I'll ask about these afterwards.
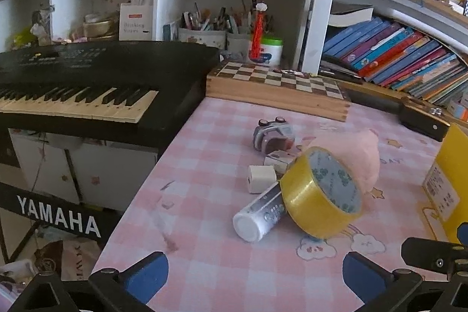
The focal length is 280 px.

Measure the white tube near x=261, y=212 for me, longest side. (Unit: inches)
2.2 in
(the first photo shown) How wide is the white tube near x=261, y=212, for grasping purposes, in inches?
1.3 in
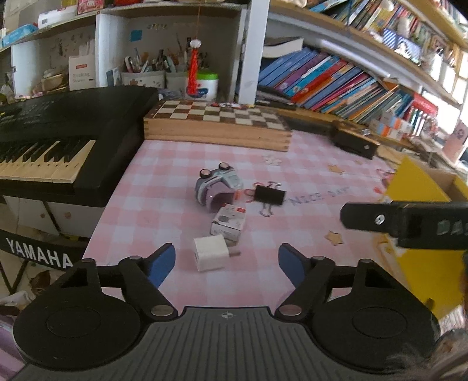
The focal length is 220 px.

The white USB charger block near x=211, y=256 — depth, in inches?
7.6 in
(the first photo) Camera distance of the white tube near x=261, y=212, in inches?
10.2 in
